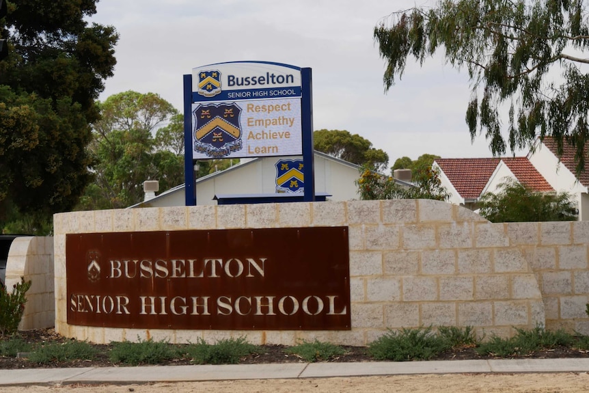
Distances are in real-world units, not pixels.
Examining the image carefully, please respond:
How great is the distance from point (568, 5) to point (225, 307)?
11.4 m

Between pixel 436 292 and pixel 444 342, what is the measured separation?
78 centimetres

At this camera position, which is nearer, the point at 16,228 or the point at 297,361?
the point at 297,361

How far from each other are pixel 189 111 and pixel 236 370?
22.8ft

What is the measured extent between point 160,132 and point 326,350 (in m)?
47.5

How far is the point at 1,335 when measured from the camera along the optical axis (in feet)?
42.1

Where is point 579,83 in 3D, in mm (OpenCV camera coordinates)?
(6512, -2580, 18141)

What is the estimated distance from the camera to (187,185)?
1490 centimetres

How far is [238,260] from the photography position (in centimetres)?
1122

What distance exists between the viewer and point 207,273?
11.3 metres

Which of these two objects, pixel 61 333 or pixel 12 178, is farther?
pixel 12 178

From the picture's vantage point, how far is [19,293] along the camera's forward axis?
13500 mm

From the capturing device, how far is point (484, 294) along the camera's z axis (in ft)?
35.0

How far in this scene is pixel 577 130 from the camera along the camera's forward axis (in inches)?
731

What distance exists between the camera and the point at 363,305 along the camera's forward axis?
10.8m

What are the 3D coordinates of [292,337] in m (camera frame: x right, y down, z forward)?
(-0.03, 1.95, 10.98)

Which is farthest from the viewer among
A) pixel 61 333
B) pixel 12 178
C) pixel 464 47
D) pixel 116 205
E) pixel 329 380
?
pixel 116 205

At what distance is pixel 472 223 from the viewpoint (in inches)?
422

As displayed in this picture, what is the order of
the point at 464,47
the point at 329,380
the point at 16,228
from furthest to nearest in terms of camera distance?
1. the point at 16,228
2. the point at 464,47
3. the point at 329,380

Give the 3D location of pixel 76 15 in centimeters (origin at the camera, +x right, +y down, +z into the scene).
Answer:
(-718, -597, 2614)

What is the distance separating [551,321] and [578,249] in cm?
106

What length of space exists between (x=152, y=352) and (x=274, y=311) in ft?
5.93

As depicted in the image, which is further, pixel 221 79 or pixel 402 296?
pixel 221 79
